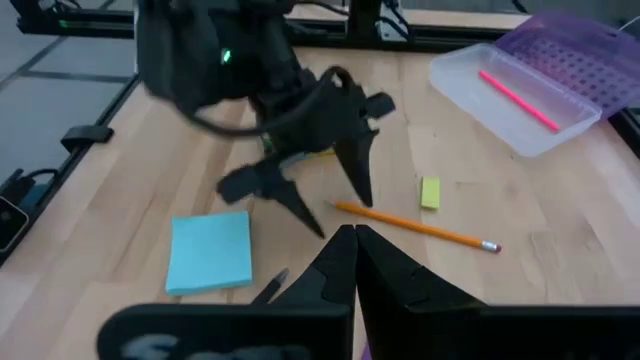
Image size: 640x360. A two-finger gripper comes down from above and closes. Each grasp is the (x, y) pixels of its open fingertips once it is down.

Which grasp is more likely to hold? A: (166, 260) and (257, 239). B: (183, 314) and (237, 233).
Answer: A

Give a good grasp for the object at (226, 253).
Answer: [[166, 259], [258, 246]]

